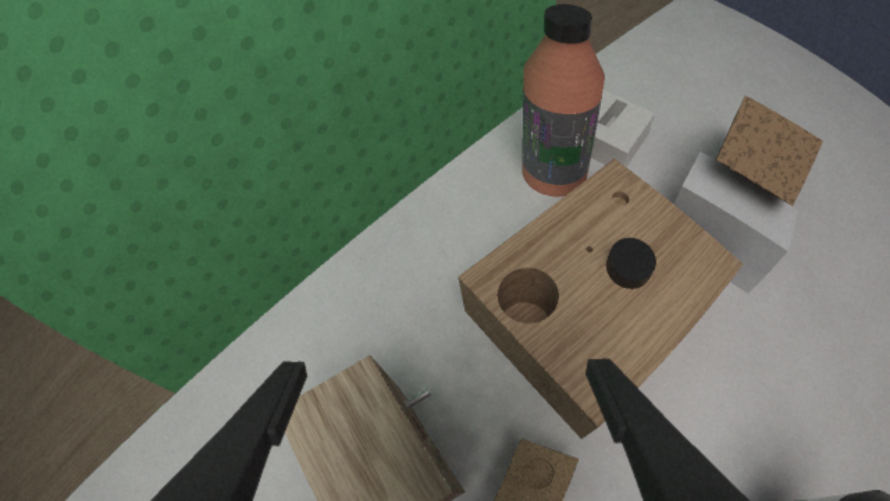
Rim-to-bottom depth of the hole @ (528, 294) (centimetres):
4.9
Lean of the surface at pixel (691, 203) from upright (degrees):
0
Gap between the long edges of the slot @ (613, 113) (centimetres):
1.2
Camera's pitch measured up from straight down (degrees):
32
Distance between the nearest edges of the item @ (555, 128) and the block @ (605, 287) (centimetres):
2.1
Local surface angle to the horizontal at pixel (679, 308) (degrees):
0
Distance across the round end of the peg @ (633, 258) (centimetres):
2.9
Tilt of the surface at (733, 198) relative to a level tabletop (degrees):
0
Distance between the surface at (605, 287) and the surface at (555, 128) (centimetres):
11.4
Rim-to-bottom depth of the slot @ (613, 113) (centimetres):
2.1
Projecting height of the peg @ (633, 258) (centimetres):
1.1
